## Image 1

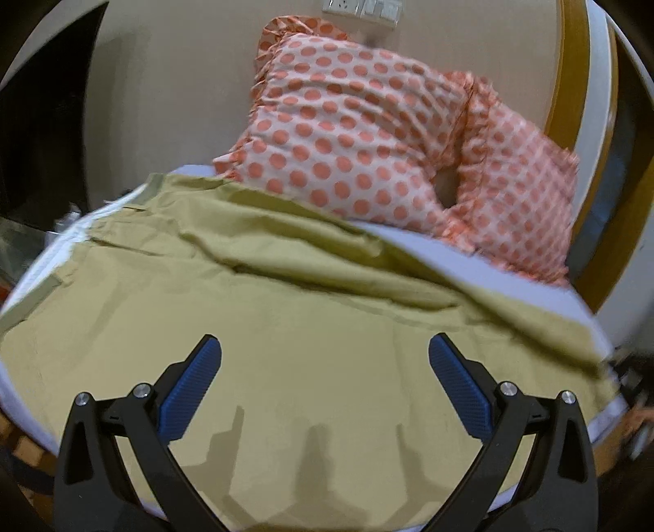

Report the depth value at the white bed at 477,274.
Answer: Measured from the camera, the white bed at 477,274 is 38.6 cm away.
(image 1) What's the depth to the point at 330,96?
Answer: Looking through the camera, the point at 330,96 is about 38.1 cm away.
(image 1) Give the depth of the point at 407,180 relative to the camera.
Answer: The point at 407,180 sits 42.5 cm from the camera.
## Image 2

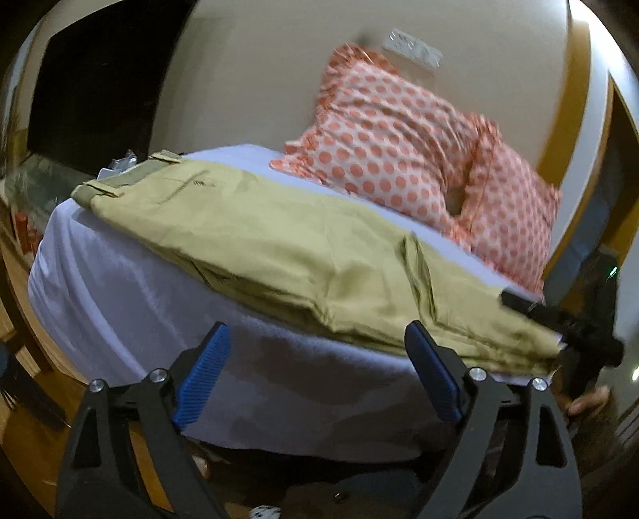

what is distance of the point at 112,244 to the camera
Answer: The picture puts the point at 112,244 at a depth of 14.3 cm.
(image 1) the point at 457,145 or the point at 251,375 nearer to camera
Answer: Depth-wise, of the point at 457,145 and the point at 251,375, the nearer is the point at 251,375.
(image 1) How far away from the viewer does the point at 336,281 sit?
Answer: Looking through the camera, the point at 336,281 is about 25.6 cm away.
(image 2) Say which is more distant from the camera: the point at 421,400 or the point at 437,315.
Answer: Comparing the point at 437,315 and the point at 421,400, the more distant object is the point at 437,315.
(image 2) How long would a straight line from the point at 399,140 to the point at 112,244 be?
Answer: The point at 112,244 lies at a distance from the point at 399,140 of about 59.4 cm.
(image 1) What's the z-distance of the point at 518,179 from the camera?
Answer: The picture puts the point at 518,179 at a depth of 40.1 cm.
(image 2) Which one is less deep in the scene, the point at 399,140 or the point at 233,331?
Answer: Between the point at 233,331 and the point at 399,140, the nearer to the camera turns out to be the point at 233,331.
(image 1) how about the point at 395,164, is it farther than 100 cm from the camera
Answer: No
